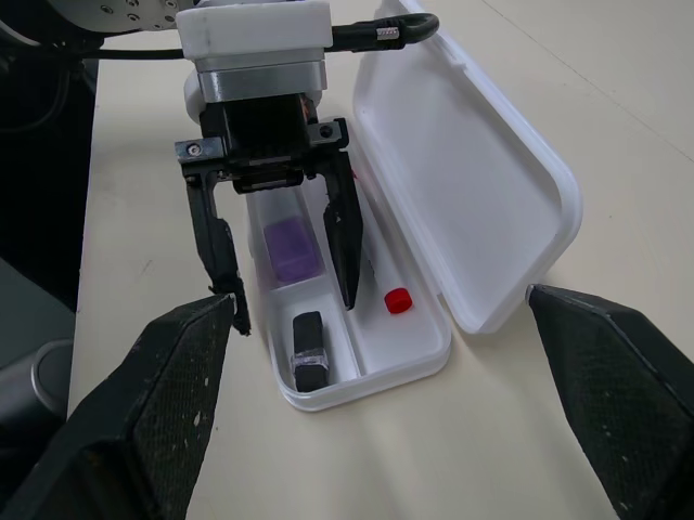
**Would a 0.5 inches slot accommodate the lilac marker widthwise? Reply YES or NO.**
NO

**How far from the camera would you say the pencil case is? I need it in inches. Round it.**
around 7 inches

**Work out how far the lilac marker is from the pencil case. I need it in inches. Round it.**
around 5 inches

